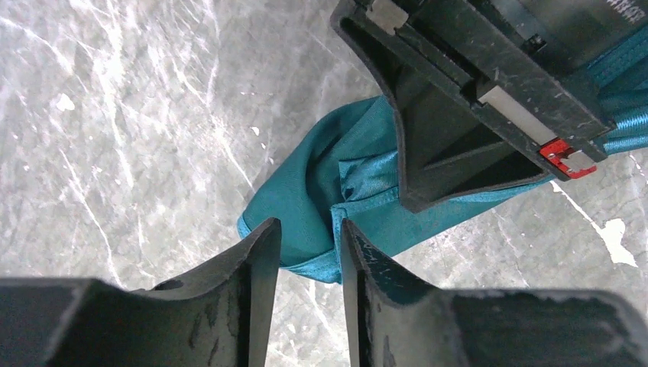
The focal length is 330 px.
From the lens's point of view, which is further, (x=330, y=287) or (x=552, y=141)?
(x=330, y=287)

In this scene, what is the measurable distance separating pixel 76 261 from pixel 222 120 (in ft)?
0.568

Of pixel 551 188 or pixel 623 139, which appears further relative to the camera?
pixel 551 188

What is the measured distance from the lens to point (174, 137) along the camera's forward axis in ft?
0.713

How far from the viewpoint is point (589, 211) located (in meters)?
0.189

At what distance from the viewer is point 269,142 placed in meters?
0.208

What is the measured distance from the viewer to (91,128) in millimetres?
225

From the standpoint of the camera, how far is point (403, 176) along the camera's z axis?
0.168 meters

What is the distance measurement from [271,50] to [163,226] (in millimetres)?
145

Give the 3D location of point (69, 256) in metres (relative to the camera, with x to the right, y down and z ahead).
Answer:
(-0.200, 0.056, 0.258)

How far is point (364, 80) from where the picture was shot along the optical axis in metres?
0.190

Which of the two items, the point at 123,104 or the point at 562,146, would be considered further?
the point at 123,104

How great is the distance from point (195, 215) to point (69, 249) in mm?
116

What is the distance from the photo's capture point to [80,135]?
228mm

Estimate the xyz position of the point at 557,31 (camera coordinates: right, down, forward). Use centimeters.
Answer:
(6.4, -4.2, 8.9)

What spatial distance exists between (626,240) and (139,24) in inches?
12.54

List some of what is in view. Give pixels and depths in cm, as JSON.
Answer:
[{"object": "napkin", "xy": [328, 190], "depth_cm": 19.8}]

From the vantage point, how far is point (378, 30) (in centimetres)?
10.0
